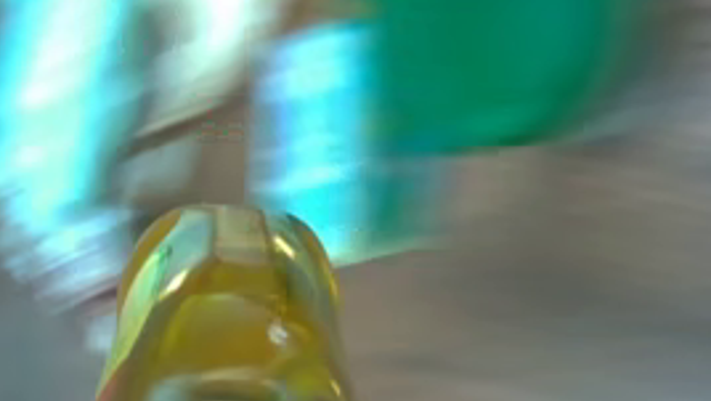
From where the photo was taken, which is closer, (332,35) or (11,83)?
(332,35)

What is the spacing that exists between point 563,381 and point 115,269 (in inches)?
7.60

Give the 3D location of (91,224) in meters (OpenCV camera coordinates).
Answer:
(-0.115, 0.010, 0.362)

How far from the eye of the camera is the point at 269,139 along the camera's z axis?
1.150 feet

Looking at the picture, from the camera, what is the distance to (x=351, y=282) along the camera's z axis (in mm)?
333

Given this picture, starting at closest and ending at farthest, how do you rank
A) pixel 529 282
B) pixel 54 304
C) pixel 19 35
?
1. pixel 529 282
2. pixel 19 35
3. pixel 54 304

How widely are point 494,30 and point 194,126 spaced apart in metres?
0.198

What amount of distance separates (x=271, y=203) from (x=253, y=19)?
73mm

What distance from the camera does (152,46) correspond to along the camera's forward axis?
34.1cm

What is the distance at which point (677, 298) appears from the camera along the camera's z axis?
26.5 cm

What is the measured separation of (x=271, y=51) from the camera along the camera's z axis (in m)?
0.344

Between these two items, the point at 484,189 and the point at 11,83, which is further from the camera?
the point at 11,83

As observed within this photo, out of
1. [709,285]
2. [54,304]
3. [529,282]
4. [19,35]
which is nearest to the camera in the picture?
[709,285]

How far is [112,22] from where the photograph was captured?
1.071 ft

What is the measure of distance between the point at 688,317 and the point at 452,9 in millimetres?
123

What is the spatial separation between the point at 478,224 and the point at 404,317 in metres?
0.047

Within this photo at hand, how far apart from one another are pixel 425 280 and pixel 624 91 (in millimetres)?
92

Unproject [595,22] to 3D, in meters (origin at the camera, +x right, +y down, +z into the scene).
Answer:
(0.048, -0.036, 0.187)

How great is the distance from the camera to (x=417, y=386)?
32.1 cm

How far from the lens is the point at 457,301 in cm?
30.8

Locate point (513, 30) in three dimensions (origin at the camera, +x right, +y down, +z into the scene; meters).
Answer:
(0.033, -0.036, 0.197)

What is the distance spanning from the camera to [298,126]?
273 millimetres

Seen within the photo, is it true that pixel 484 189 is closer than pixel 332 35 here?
No
